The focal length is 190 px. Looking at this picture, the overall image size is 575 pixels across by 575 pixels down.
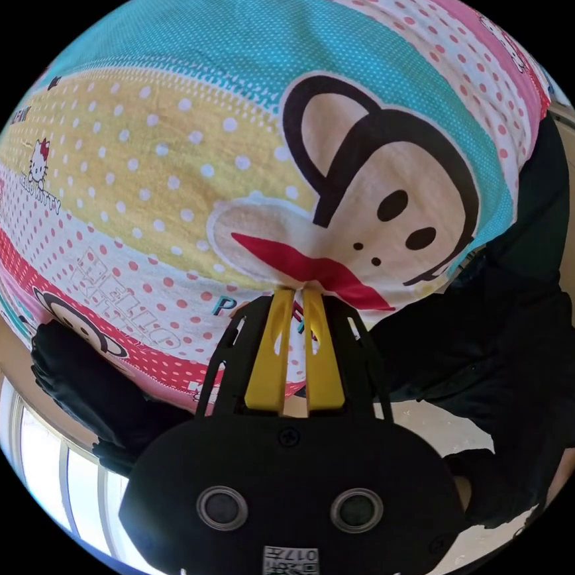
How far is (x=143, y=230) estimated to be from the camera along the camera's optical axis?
0.127 m

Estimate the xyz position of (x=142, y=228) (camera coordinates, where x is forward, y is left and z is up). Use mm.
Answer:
(126, 122, 50)

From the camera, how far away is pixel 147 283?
168 mm

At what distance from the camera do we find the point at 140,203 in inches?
4.43

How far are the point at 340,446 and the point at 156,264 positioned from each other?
0.191 m

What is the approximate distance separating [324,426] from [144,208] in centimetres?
17.8

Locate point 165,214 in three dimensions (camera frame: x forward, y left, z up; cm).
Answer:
(12.1, 9.4, 5.6)

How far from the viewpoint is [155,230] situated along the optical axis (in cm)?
12.9

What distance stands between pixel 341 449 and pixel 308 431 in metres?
0.011

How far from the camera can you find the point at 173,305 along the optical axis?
189 millimetres

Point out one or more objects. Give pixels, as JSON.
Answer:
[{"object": "cartoon-print bed sheet", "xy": [175, 165]}]

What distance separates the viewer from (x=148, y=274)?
160 millimetres

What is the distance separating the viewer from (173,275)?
6.33 inches

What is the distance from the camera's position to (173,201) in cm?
11.5
